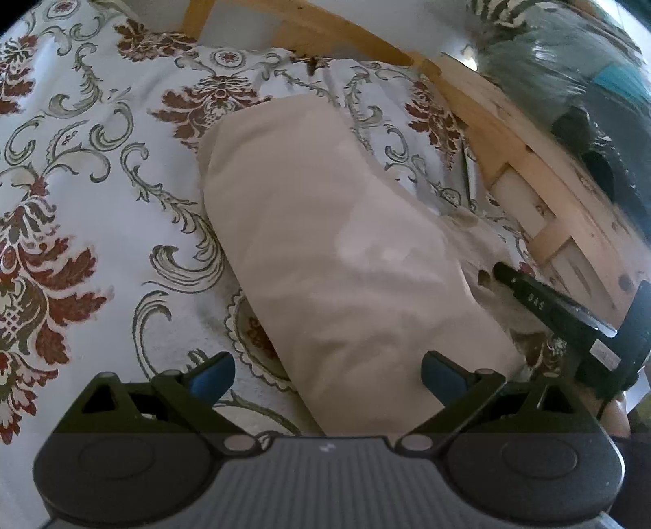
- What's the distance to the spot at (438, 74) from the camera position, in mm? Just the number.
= 589
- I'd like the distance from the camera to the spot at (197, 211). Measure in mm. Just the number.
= 245
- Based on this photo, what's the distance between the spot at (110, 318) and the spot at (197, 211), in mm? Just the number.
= 130
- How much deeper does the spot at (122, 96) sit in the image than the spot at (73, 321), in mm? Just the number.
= 108
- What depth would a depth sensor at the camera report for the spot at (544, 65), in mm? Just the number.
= 323
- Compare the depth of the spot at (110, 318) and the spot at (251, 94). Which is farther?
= spot at (251, 94)
